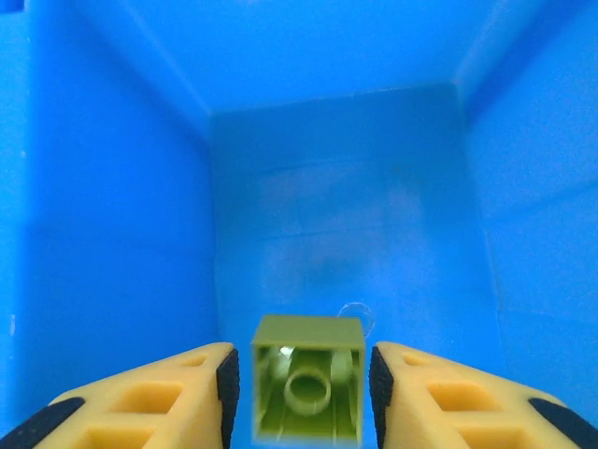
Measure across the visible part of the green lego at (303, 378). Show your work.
Physical span ≈ 2.9 cm
Edges: (254, 376), (364, 381)
Span in pixels = √((364 - 254)² + (381 - 376)²) = 110 px
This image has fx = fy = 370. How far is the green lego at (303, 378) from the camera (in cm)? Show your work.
Distance = focal length × physical span / span in pixels = 370 × 2.9 / 110 = 9.8 cm
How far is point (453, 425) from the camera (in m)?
0.056
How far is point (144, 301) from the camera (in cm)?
11.3
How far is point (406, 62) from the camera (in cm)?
15.7
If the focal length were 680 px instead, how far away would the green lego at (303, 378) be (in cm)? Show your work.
Distance = focal length × physical span / span in pixels = 680 × 2.9 / 110 = 17.9 cm
